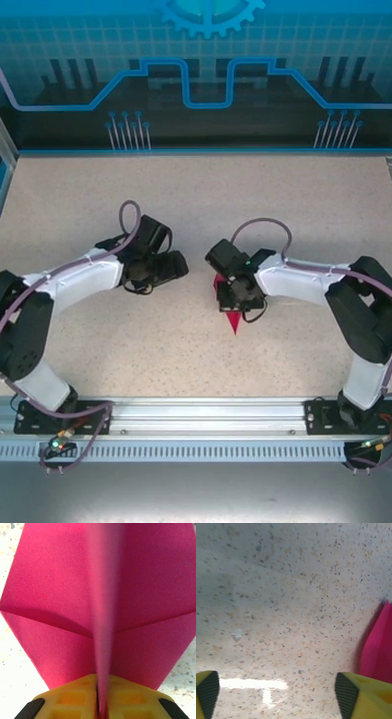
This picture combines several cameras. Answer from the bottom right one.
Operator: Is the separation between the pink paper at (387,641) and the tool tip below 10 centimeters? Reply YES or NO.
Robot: NO
